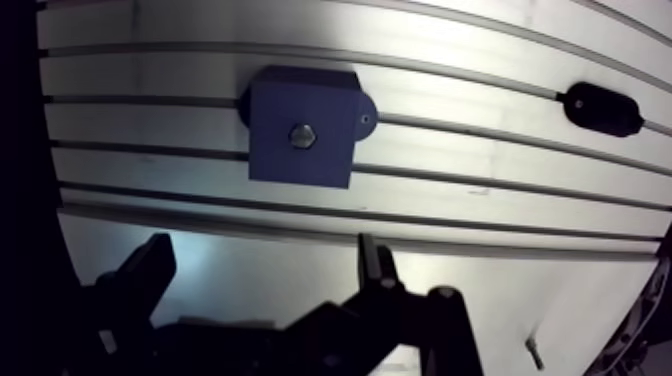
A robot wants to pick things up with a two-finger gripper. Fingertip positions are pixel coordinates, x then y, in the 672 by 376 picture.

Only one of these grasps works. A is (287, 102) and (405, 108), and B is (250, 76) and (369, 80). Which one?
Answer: B

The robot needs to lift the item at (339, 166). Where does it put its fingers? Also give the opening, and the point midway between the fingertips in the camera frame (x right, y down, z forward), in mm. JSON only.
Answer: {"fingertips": [[246, 118], [363, 129]], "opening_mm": 90, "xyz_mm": [-20, -57, 287]}

